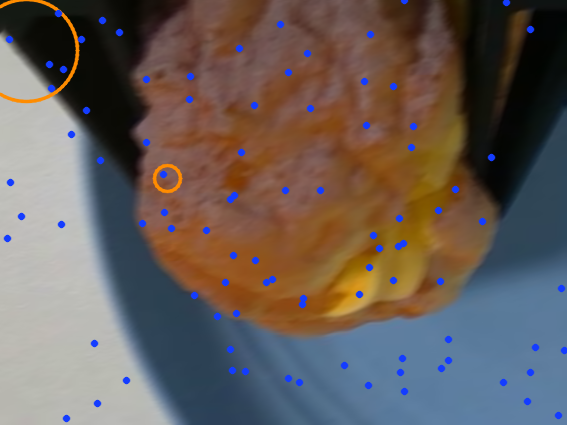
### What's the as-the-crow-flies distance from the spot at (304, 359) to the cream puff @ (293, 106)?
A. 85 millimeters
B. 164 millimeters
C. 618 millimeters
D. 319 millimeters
A

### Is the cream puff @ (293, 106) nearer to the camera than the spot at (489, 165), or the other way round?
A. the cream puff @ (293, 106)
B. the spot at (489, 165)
A

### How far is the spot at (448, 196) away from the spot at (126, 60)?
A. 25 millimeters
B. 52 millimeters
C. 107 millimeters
B

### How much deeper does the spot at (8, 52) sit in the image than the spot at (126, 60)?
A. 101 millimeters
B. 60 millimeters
A

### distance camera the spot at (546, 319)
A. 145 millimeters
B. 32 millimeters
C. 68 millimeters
A

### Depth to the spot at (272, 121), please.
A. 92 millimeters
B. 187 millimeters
A

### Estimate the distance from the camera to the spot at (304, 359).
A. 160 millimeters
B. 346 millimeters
A

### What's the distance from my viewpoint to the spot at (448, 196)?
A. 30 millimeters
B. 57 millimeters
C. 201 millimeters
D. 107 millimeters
D

